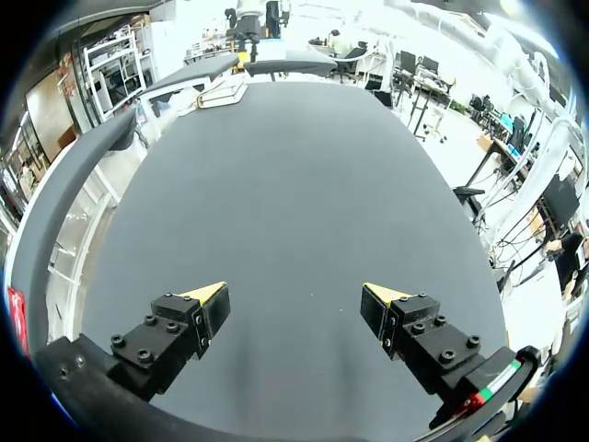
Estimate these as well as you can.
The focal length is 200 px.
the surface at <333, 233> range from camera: 25.2 cm
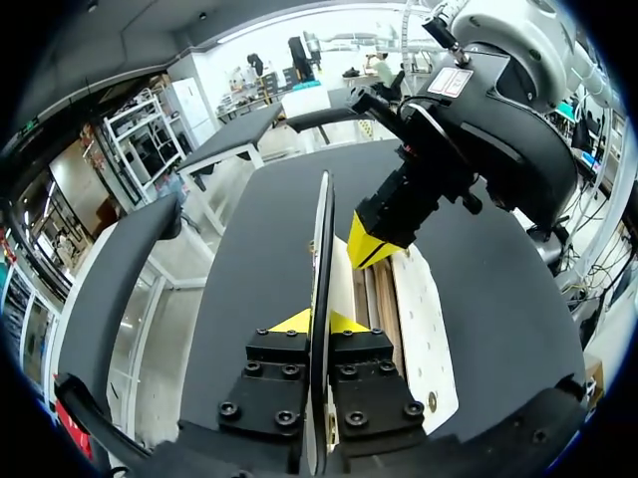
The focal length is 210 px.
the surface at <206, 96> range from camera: 360.5 cm
